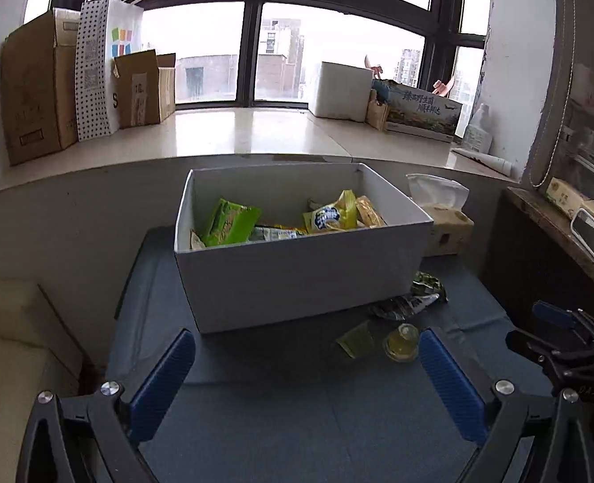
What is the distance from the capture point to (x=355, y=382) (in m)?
0.26

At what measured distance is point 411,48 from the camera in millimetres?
833

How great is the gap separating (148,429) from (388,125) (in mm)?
857

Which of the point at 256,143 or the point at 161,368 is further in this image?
the point at 256,143

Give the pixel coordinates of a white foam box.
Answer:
[343,89]

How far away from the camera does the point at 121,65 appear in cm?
48.7

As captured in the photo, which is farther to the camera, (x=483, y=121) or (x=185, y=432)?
(x=483, y=121)

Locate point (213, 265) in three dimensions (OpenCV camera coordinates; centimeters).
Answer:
(-7.6, 2.2, 24.0)

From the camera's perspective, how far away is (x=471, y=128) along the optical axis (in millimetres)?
677

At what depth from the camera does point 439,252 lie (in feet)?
1.49

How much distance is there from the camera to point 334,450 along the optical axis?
197 millimetres

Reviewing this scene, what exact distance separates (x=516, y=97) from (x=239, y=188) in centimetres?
81.7

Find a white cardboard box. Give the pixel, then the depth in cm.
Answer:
(305, 280), 28.2 cm

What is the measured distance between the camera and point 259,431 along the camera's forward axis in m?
0.21

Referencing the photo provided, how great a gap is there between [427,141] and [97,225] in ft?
2.89

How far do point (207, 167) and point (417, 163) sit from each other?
1.306 feet

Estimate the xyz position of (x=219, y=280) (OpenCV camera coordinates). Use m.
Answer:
(-0.074, 0.037, 0.251)

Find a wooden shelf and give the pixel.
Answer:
(567, 231)

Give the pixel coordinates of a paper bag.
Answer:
(105, 63)

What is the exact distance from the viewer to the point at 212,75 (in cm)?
79.6

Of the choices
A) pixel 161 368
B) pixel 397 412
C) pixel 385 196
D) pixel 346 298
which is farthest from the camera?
pixel 385 196
